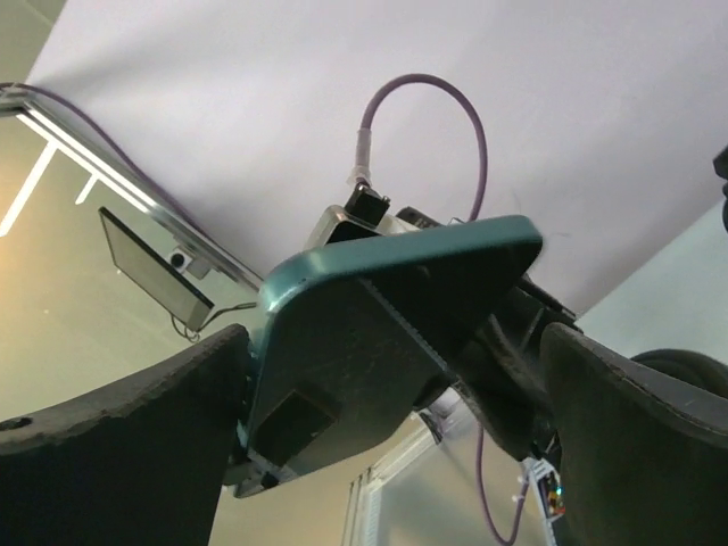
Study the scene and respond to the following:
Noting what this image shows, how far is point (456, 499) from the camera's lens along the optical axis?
0.77m

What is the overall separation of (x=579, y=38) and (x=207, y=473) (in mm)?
786

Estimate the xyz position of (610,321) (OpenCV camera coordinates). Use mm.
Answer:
(387, 76, 742)

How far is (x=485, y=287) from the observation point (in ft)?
0.45

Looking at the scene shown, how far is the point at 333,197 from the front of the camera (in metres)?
0.83

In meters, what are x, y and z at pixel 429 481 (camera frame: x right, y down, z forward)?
(0.118, 0.373, 0.866)

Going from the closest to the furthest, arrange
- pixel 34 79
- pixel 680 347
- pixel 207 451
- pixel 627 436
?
pixel 627 436 < pixel 207 451 < pixel 680 347 < pixel 34 79

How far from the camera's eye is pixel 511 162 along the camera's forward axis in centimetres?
77.8

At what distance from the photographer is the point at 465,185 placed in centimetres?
80.2

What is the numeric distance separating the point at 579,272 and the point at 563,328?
77.5 centimetres

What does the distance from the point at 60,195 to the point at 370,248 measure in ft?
3.20

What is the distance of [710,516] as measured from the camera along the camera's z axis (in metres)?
0.07

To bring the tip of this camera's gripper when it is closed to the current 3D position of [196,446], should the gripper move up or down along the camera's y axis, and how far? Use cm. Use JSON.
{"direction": "down", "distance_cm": 2.1}

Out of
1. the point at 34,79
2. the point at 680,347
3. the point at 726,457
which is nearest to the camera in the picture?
the point at 726,457

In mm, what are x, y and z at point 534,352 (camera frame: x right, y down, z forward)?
(81, 38, 229)

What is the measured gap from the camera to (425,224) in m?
0.36

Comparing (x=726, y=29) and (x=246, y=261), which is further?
(x=246, y=261)

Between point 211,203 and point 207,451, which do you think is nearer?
point 207,451

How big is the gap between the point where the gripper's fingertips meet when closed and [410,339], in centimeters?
0.6

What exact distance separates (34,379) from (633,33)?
4.303 ft

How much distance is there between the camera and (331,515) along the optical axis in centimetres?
119.0

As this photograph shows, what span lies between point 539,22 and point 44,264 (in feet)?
3.22

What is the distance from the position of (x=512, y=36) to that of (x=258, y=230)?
1.695 feet

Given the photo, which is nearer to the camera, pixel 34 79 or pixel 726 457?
pixel 726 457

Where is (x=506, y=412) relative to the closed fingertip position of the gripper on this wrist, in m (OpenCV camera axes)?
(0.050, 0.040, 0.050)

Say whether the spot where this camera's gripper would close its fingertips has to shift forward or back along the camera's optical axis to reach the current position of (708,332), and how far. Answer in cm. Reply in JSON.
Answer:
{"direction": "forward", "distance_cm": 42.5}

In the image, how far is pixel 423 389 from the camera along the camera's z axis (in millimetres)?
189
